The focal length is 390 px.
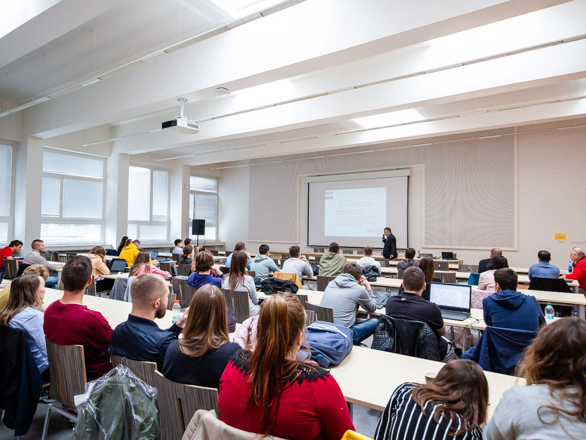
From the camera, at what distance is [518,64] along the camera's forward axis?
549 centimetres

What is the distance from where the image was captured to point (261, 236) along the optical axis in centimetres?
1420

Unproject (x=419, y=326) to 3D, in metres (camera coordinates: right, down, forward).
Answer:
(0.87, 0.73, 2.67)

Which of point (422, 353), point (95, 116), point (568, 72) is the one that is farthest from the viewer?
point (95, 116)

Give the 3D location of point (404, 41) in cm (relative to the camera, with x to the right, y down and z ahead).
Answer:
(129, -207, 450)

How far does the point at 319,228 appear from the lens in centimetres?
1283

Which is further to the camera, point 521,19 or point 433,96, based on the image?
point 433,96

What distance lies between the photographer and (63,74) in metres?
7.97

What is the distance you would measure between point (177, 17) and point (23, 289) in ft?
15.0

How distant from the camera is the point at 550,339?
122 cm

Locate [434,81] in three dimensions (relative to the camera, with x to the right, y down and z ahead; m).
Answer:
(2.27, -2.23, 6.22)

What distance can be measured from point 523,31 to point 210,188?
12161mm

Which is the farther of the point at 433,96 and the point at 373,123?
the point at 373,123

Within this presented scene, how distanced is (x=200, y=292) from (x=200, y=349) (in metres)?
0.27

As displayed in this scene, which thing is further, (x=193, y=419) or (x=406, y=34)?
(x=406, y=34)

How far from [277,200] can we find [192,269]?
8.40 meters

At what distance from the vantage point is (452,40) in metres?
5.58

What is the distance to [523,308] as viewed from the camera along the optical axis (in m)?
2.78

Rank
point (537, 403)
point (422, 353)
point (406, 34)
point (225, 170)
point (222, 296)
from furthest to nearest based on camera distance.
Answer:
point (225, 170) > point (406, 34) > point (422, 353) > point (222, 296) > point (537, 403)

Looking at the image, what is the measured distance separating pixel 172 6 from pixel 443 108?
565 centimetres

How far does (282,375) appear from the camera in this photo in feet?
4.51

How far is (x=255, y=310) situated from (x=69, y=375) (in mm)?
2053

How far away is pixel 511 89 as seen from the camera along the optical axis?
572cm
